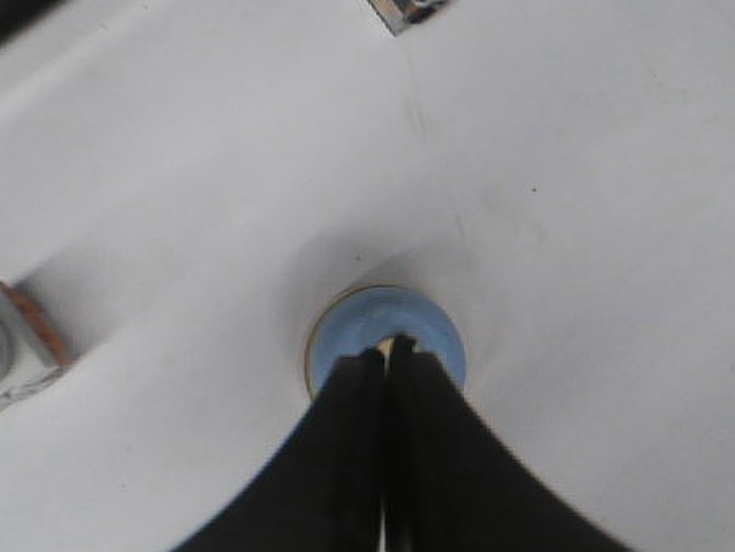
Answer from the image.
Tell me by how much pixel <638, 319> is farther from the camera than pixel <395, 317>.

About 4.4 centimetres.

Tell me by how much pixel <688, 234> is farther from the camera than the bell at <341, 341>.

About 4.9 centimetres.

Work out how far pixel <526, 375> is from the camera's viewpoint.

About 32.1 centimetres.

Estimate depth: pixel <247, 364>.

About 30.9 centimetres.

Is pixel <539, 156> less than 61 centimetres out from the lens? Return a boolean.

True

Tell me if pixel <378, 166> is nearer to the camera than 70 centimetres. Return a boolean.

True

